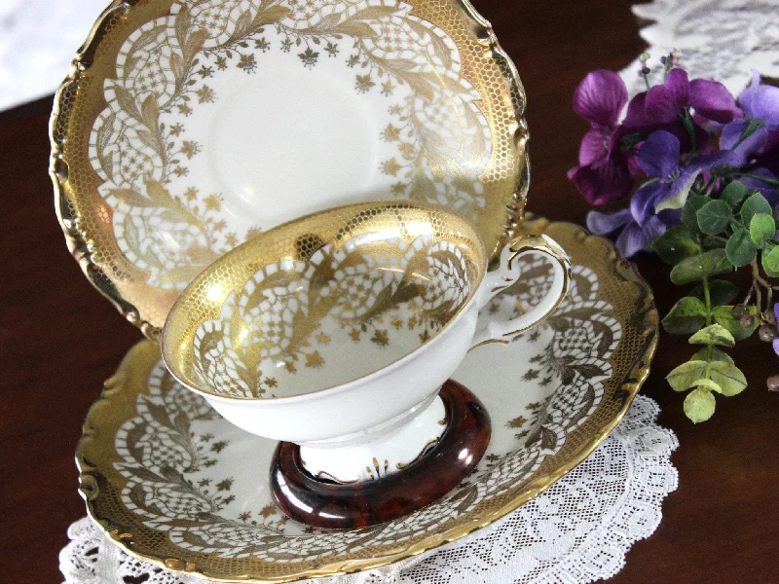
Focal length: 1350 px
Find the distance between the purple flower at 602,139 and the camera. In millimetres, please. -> Close to 462 mm.
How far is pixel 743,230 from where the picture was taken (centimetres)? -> I'd estimate 40.7 cm.
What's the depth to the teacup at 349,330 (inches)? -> Around 17.9 in.
